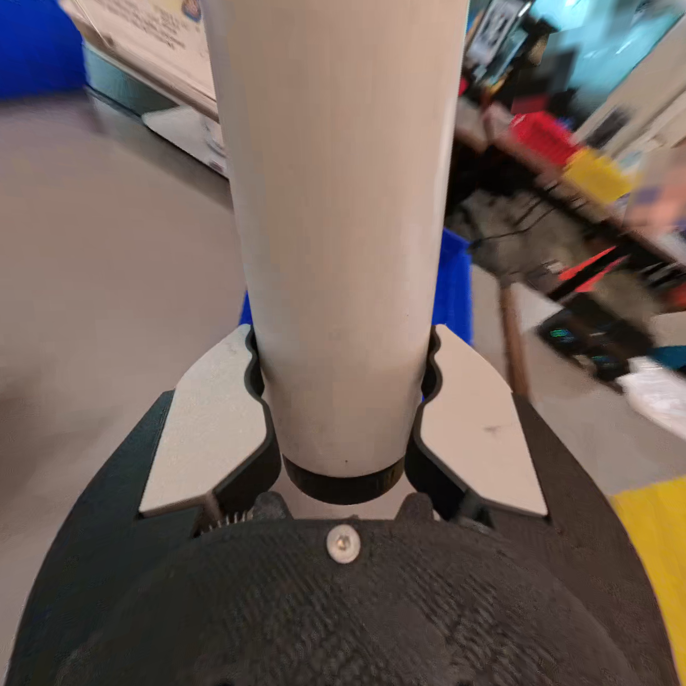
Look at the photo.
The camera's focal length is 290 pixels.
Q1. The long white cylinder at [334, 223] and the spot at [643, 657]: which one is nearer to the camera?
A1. the spot at [643, 657]

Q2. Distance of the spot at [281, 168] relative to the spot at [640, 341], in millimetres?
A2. 697 millimetres

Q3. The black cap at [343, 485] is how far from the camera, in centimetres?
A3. 11.5 centimetres

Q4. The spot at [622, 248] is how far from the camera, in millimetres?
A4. 1512 millimetres

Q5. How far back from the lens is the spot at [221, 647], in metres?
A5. 0.039 metres

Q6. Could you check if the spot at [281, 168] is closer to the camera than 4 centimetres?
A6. no

